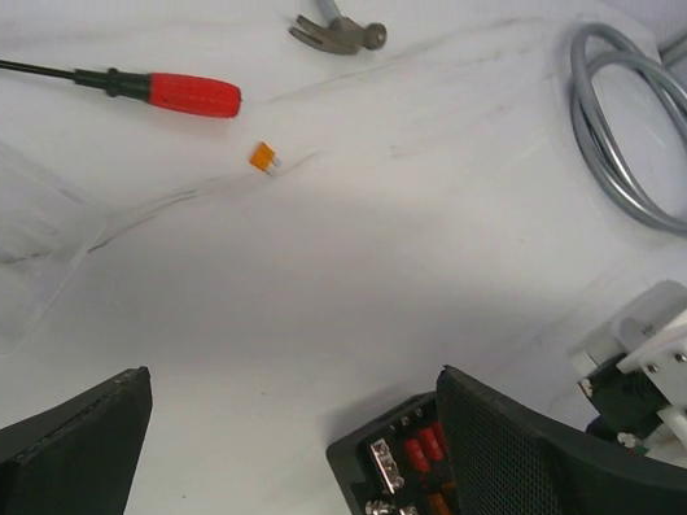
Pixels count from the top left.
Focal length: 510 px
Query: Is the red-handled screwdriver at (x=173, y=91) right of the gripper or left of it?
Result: left
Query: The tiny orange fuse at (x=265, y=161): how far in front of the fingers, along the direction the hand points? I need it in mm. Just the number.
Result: 212
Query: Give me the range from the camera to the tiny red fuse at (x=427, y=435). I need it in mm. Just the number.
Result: 299
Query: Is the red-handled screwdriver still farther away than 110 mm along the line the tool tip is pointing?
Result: Yes.
